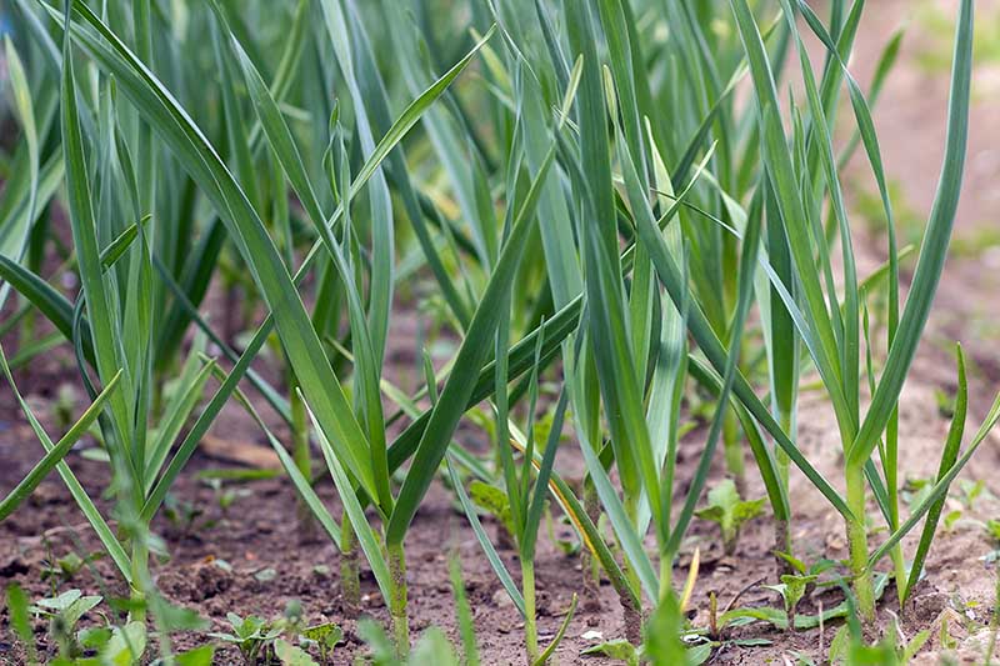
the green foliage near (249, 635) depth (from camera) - 0.916 m.
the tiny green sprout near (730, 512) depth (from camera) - 1.071 m.
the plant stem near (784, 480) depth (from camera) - 1.022 m.
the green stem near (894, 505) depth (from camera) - 0.927 m.
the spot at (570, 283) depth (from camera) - 0.931 m.
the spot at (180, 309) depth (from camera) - 1.198 m.
